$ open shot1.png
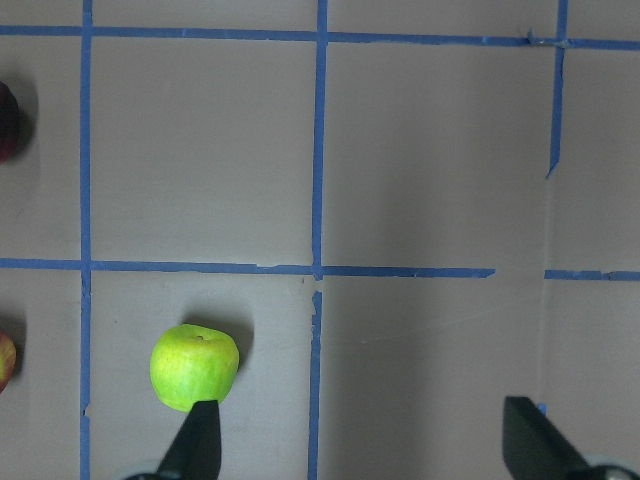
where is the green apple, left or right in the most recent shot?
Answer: left
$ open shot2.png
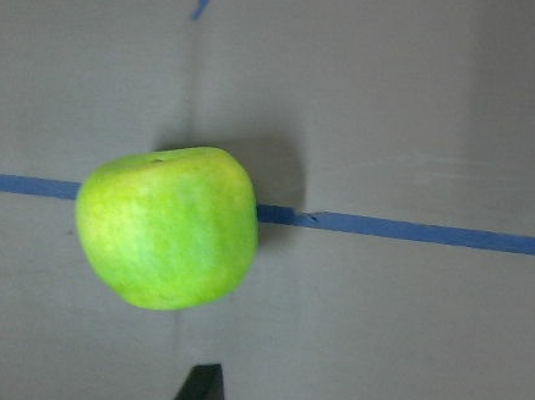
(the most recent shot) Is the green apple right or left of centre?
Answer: left
